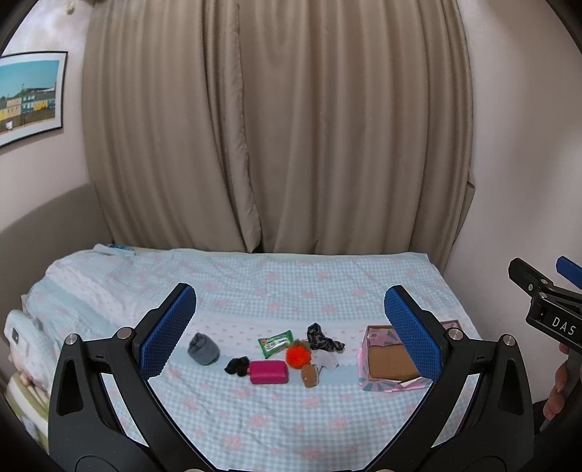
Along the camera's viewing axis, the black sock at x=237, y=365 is 573 millimeters out.
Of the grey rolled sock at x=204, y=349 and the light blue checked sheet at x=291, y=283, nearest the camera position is the grey rolled sock.
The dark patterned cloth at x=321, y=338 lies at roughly 674 millimeters from the camera.
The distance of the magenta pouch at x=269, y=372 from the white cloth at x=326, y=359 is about 190 millimeters.
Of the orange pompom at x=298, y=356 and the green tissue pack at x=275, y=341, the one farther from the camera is the green tissue pack.
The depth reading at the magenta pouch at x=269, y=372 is 540 millimeters.
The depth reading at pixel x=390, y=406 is 431 millimeters.
